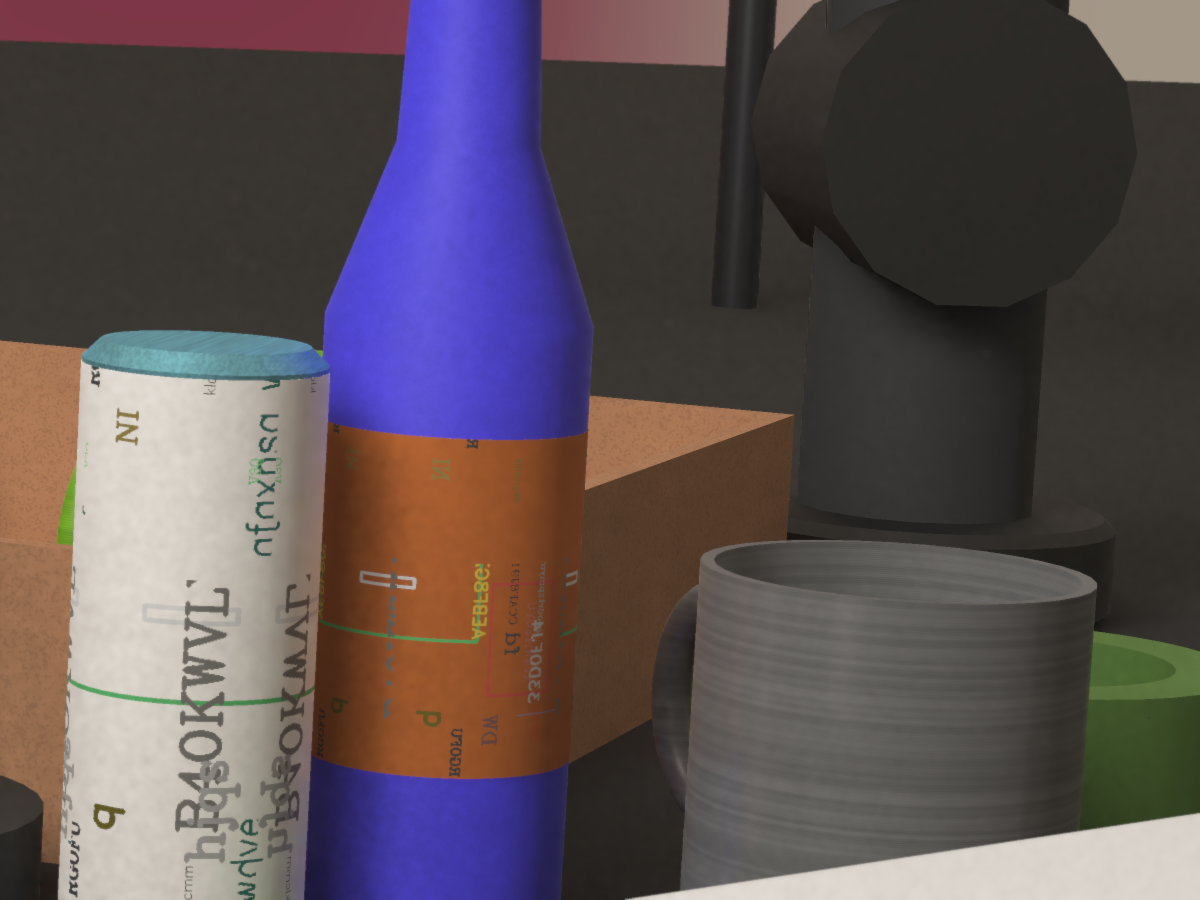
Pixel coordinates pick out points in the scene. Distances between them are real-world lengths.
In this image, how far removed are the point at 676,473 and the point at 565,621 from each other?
29.1cm

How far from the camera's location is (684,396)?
2.084 metres

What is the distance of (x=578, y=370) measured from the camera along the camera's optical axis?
37.81 inches

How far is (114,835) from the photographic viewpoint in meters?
0.921

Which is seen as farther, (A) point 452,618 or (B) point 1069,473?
(B) point 1069,473

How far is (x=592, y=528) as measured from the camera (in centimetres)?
118.3

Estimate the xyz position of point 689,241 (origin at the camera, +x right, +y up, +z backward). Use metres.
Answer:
(0.063, 0.146, -3.051)

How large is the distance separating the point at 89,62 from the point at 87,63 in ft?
0.103

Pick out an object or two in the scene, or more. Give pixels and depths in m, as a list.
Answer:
- mug (870, 704): 0.928 m

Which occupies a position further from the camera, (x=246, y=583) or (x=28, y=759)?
(x=28, y=759)

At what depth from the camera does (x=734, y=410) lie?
1.380m

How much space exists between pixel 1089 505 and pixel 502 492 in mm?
855

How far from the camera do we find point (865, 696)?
0.928 meters

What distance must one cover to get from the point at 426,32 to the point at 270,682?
0.147 meters

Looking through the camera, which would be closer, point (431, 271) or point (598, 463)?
point (431, 271)

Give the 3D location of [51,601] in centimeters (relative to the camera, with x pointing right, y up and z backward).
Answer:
(-12.9, -3.6, -102.1)

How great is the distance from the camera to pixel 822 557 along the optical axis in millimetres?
1007

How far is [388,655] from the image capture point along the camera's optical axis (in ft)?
3.125
